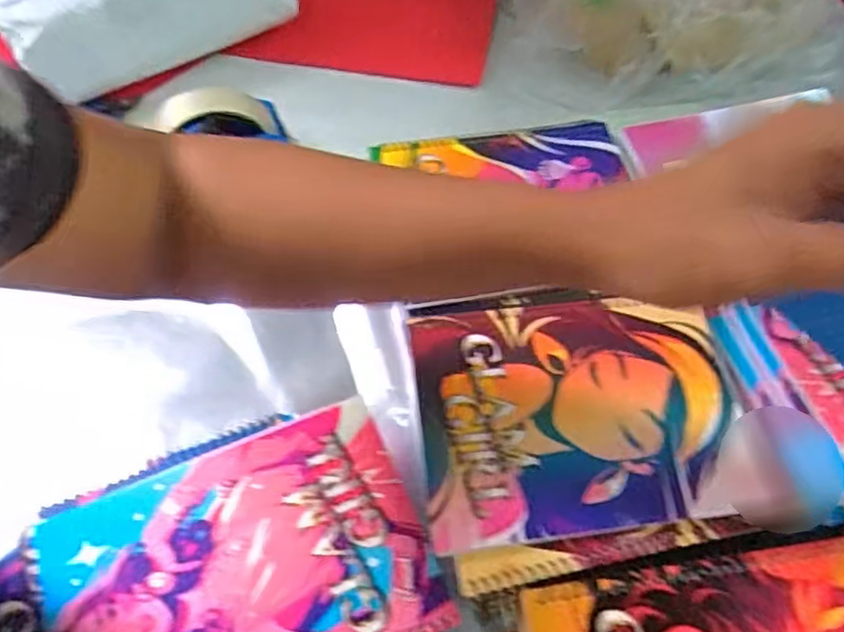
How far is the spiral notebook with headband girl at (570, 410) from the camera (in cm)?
38.7
